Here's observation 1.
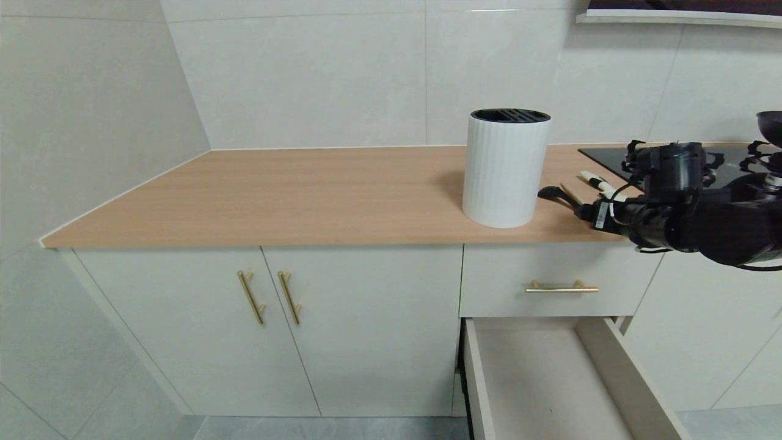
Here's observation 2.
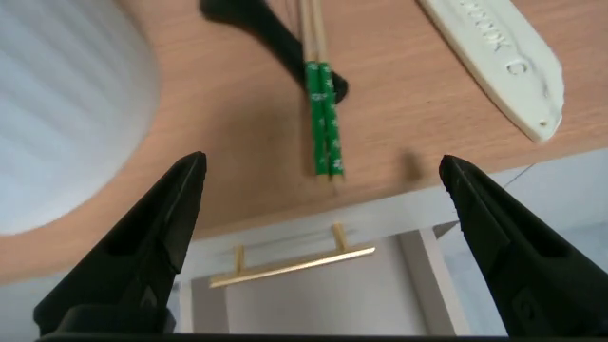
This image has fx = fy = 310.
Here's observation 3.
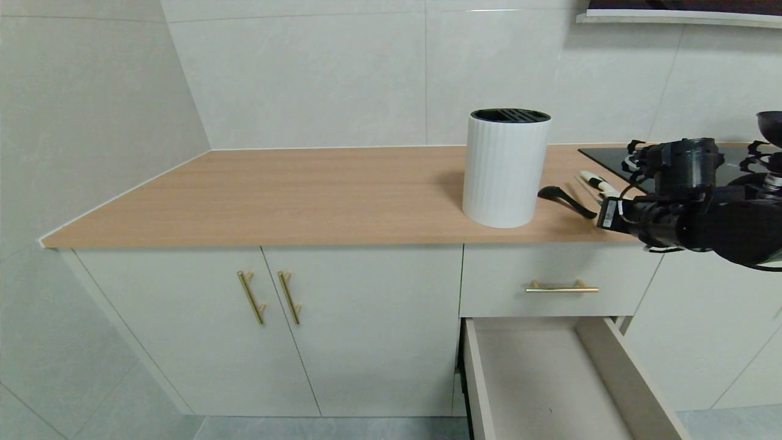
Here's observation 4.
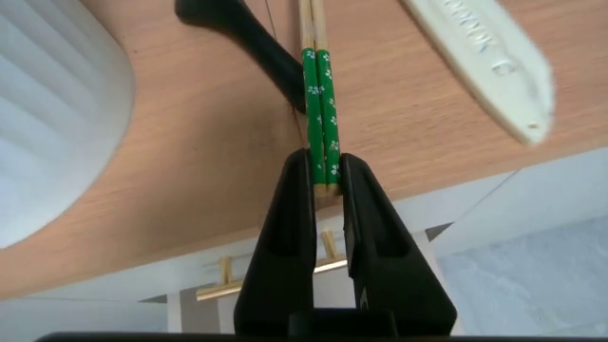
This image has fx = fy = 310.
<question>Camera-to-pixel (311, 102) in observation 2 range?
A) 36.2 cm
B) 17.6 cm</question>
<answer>B)</answer>
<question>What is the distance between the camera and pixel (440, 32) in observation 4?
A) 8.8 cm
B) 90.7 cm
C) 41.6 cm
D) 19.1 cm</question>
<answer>D)</answer>
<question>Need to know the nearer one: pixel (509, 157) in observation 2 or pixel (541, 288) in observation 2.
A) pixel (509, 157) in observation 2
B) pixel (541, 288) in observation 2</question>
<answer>B)</answer>
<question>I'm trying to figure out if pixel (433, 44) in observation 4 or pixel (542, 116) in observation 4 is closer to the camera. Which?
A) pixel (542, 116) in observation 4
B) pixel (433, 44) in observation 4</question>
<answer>A)</answer>
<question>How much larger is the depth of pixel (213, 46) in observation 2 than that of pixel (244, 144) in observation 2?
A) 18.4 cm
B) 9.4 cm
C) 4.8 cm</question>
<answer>C)</answer>
